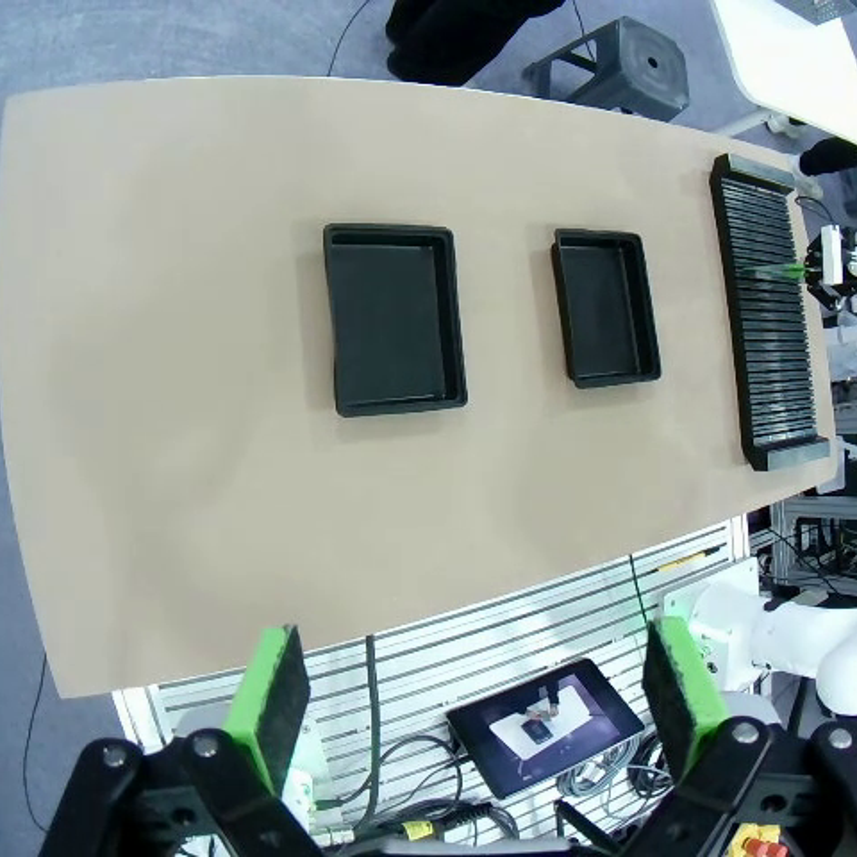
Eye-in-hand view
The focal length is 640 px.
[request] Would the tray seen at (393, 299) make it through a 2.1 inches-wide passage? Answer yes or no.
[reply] No
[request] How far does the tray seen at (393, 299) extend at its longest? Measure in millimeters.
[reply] 189 millimeters
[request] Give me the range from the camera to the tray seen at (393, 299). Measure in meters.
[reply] 0.653 meters
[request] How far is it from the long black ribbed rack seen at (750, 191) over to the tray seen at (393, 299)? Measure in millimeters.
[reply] 631 millimeters
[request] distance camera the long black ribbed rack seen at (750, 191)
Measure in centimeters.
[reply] 90.8 centimeters
